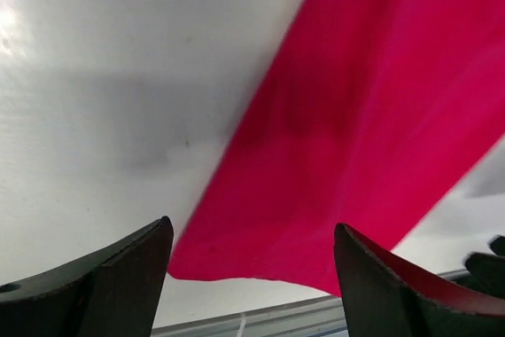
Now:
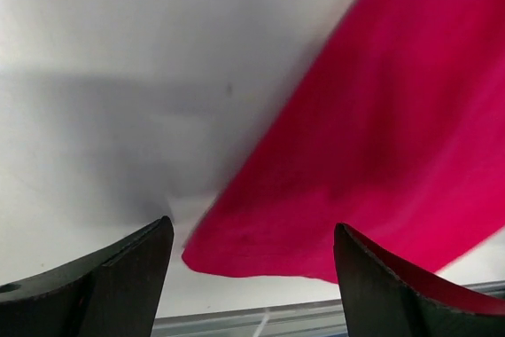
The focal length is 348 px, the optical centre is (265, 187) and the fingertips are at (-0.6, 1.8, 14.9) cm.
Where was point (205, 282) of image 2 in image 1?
[186, 289]
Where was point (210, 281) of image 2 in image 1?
[190, 288]
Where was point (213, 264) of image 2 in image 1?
[193, 270]
